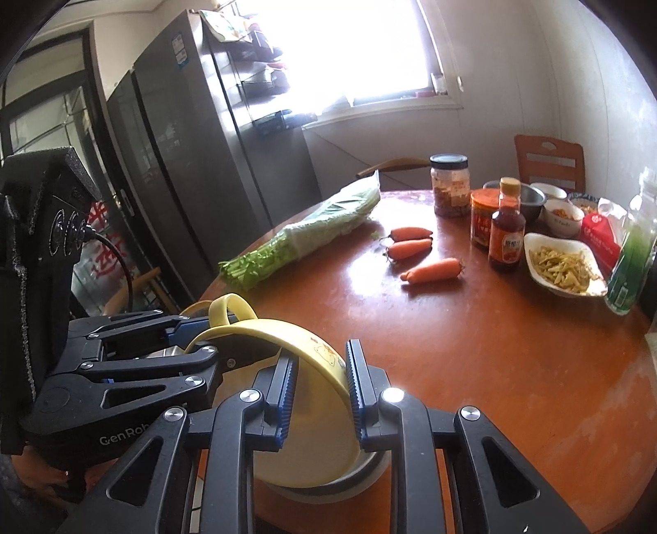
1. Please report the distance between the lens and the spot at pixel 418,358. (Unit: m) Digits only.
0.283
2. How far away does the spot at pixel 319,97 sit from the point where this was shot? (Unit: m) Digits only.
1.173
3. Range to the spot at pixel 526,178? (Unit: m) Digits only.
0.823
4. What depth does the camera see the spot at pixel 155,238 at? (Unit: m) Digits only.
1.410
5. What depth would a depth sensor at the camera report for the spot at pixel 233,160? (Unit: m) Digits only.
0.850
6. What's the depth of the spot at pixel 215,351 in this frame? (Unit: m) Digits only.
0.105
7. Has the spot at pixel 508,332 got more than 0.39 metres of space between it and the camera? Reply YES or NO.
NO
8. Compute the norm of the vector from the spot at pixel 418,358 to the spot at pixel 155,238. (Unit: m) Digits only.
1.720
